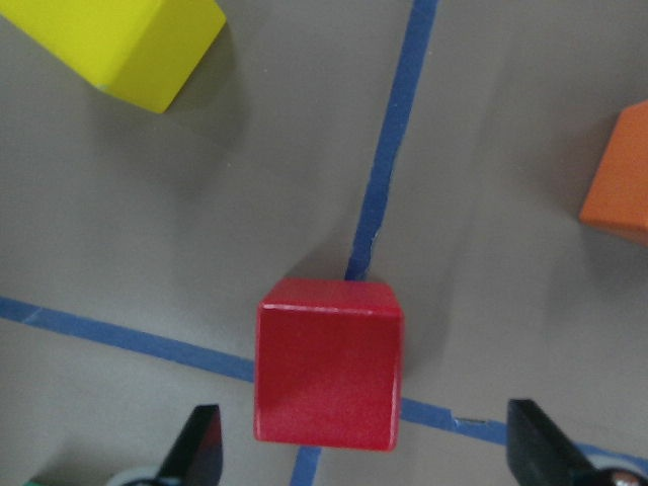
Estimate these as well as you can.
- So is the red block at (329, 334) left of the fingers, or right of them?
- left
